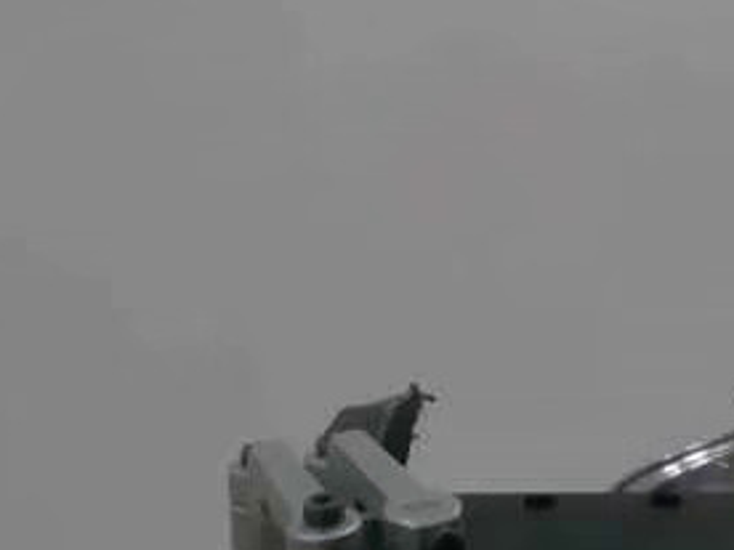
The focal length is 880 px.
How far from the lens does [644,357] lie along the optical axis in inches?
26.89

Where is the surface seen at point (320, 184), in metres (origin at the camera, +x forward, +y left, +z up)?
(0.691, 0.033, 0.070)

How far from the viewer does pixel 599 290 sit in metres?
0.687

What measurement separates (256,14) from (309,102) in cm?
8.0

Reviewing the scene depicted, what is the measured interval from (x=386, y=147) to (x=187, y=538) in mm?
321

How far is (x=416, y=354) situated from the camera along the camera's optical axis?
0.685 meters

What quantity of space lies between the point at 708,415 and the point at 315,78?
1.352 feet

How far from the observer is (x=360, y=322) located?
27.04 inches

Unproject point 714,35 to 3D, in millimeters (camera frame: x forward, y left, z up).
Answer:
(696, -295, 204)

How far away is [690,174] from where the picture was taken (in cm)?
69.2

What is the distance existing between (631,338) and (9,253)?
469 mm

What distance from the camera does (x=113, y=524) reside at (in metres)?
0.684

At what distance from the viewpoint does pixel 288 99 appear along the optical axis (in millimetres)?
693

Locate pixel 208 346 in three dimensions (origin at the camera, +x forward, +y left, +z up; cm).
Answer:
(68.7, 11.2, -5.1)

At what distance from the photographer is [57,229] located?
69.1 centimetres

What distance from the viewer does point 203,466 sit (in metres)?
0.684

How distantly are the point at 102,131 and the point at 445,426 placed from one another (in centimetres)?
33.8

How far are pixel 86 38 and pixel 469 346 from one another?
1.214ft
